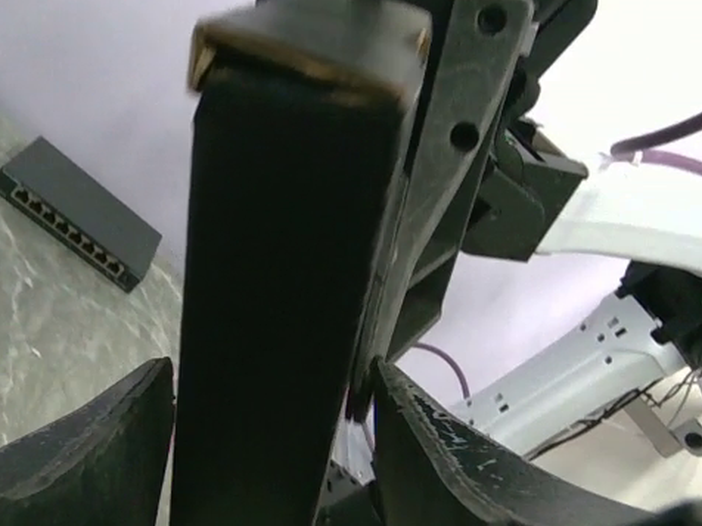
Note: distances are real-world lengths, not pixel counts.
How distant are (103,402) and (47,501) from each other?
0.041 metres

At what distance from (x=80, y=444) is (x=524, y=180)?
25.8 centimetres

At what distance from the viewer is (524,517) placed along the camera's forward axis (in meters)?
0.064

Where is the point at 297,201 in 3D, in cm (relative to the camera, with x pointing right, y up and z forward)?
(-0.8, 0.9, 9.2)

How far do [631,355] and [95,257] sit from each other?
0.463 meters

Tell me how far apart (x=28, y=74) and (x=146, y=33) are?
5.57 inches

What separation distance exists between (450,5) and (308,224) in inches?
4.54

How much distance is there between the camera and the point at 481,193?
0.962 ft

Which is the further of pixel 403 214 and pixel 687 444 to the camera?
pixel 687 444

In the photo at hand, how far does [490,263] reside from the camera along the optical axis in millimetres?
809

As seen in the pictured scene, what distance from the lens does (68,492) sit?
74mm

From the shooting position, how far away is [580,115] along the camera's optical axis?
747 millimetres

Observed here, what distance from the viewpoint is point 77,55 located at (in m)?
0.676

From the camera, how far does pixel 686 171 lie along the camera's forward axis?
0.401m

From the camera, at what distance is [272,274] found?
9.7 cm

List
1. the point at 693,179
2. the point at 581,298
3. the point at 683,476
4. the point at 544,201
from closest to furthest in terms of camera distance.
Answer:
1. the point at 544,201
2. the point at 693,179
3. the point at 581,298
4. the point at 683,476

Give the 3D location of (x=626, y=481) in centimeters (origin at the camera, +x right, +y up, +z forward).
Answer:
(49.2, -39.3, 116.2)

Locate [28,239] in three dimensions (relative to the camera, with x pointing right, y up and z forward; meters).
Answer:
(-0.284, 0.021, 0.540)

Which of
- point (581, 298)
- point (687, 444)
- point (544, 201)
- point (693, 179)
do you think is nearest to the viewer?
point (544, 201)

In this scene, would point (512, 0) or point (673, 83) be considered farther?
point (673, 83)

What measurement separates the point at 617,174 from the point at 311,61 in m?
0.305

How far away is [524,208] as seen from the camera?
30.6 cm

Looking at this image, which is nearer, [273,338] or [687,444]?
[273,338]
